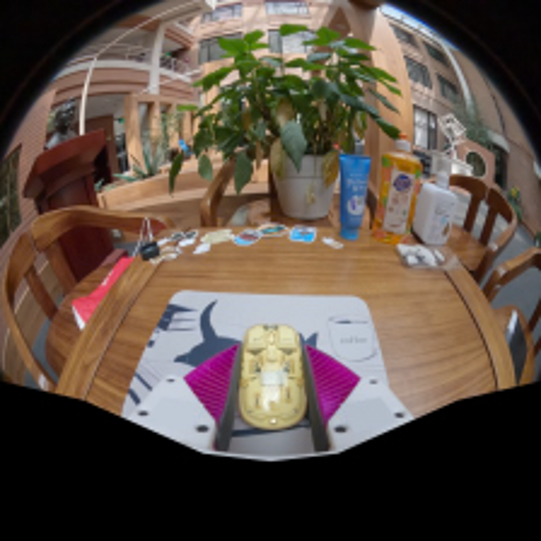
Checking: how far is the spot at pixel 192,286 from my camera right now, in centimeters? 29.5 centimeters
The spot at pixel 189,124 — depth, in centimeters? 532.7 centimeters
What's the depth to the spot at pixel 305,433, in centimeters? 13.3 centimeters
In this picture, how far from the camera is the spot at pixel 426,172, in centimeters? 431.5 centimeters
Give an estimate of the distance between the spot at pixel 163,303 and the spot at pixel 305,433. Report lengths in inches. 9.5 inches
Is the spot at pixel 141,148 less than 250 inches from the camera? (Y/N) Y
